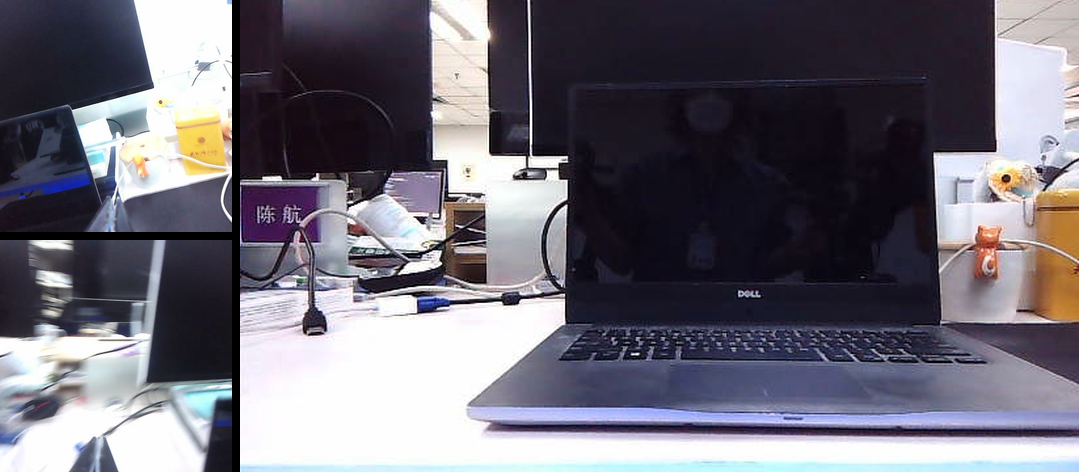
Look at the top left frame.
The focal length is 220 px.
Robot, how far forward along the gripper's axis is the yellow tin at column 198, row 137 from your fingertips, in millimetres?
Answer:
283 millimetres
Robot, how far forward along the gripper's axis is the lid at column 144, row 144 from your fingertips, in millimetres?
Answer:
304 millimetres
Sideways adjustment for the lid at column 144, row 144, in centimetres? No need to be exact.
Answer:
right 2 centimetres
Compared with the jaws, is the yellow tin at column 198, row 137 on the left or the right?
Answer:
right
